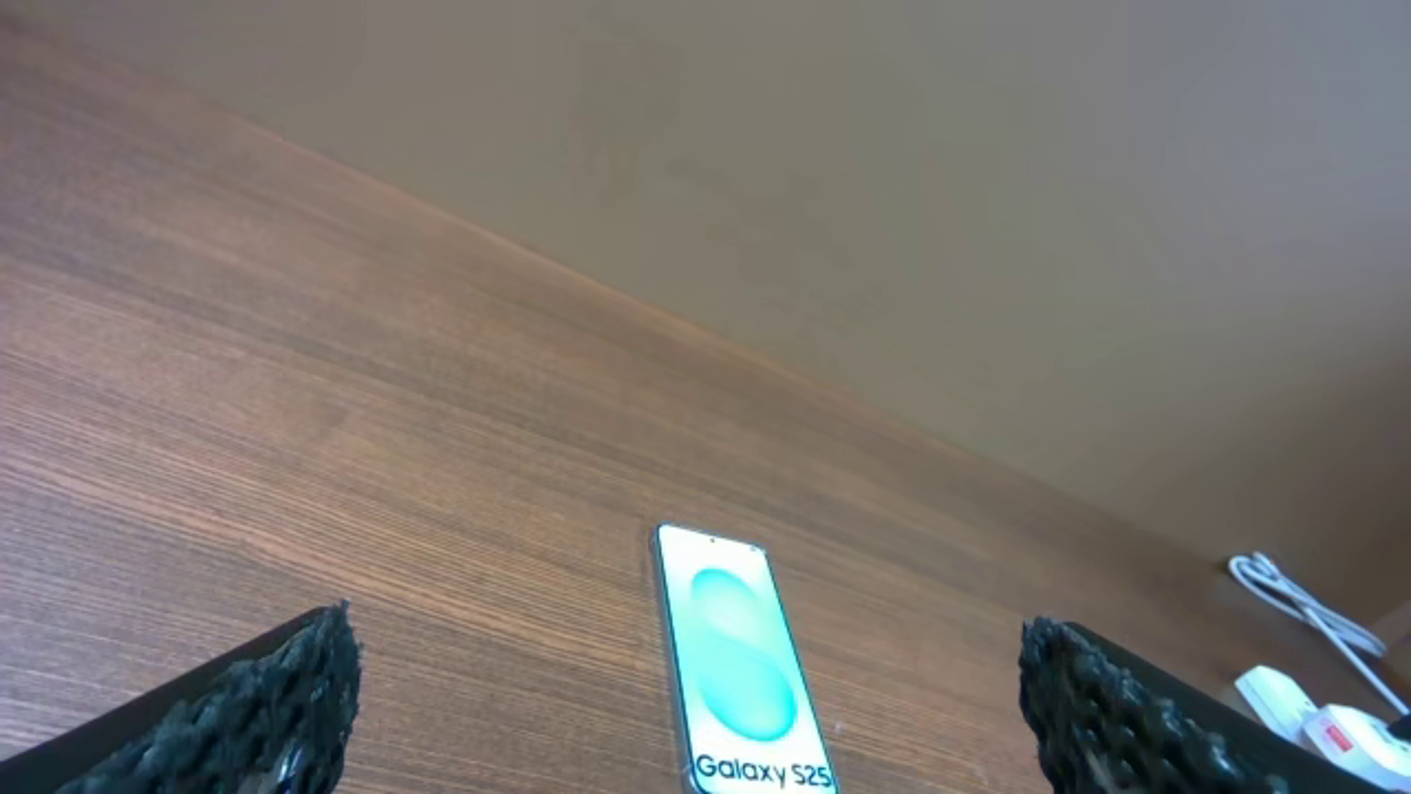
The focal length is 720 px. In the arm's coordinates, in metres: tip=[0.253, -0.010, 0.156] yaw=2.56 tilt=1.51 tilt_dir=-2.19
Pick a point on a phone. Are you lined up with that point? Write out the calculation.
Phone: at (757, 750)
Where the gripper would land if lowered vertically: below the image
Gap right in the image ≈ 0.108 m
Gap up in the image ≈ 0.116 m
Image right, in the arm's axes = (cos(yaw), sin(yaw)) = (cos(2.56), sin(2.56)) = (-0.836, 0.549)
Image up, in the arm's axes = (-sin(yaw), cos(yaw)) = (-0.549, -0.836)
Move = gap right × image right + gap up × image up = 0.108 × (-0.836, 0.549) + 0.116 × (-0.549, -0.836) = (-0.154, -0.038) m
Target = tip + move = (0.253, -0.010) + (-0.154, -0.038) = (0.099, -0.048) m
Length of the move = √((-0.154)² + (-0.038)²) = 0.159 m
Lined up (within 0.02 m)? 0.159 ≥ 0.02, so no
